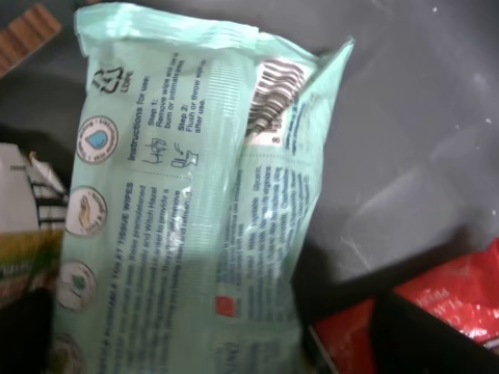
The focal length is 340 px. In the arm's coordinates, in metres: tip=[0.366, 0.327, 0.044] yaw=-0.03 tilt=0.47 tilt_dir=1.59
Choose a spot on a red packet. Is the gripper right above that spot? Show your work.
Red packet: pixel (466, 296)
Where the gripper would land: (203, 307)
Error right in the picture ~ 0.071 m
Error up in the picture ~ 0.005 m
Picture right, in the arm's axes = (cos(yaw), sin(yaw)) = (cos(-0.03), sin(-0.03)) = (1.000, -0.030)
Picture up, in the arm's axes = (-sin(yaw), cos(yaw)) = (0.030, 1.000)
Move = error right * picture right + error up * picture up = 0.071 * (1.000, -0.030) + 0.005 * (0.030, 1.000) = (0.071, 0.003) m
Target = tip + move = (0.366, 0.327) + (0.071, 0.003) = (0.437, 0.330) m
Length of the move = sqrt(0.071**2 + 0.003**2) = 0.071 m
Lined up (within 0.02 m)? 0.071 >= 0.02, so no
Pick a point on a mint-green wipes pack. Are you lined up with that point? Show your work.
Mint-green wipes pack: pixel (186, 187)
Where the gripper would land: (203, 307)
Error right in the picture ~ -0.004 m
Error up in the picture ~ 0.034 m
Picture right, in the arm's axes = (cos(yaw), sin(yaw)) = (cos(-0.03), sin(-0.03)) = (1.000, -0.030)
Picture up, in the arm's axes = (-sin(yaw), cos(yaw)) = (0.030, 1.000)
Move = error right * picture right + error up * picture up = -0.004 * (1.000, -0.030) + 0.034 * (0.030, 1.000) = (-0.003, 0.034) m
Target = tip + move = (0.366, 0.327) + (-0.003, 0.034) = (0.363, 0.361) m
Length of the move = sqrt((-0.003)**2 + 0.034**2) = 0.034 m
Lined up (within 0.02 m)? 0.034 >= 0.02, so no
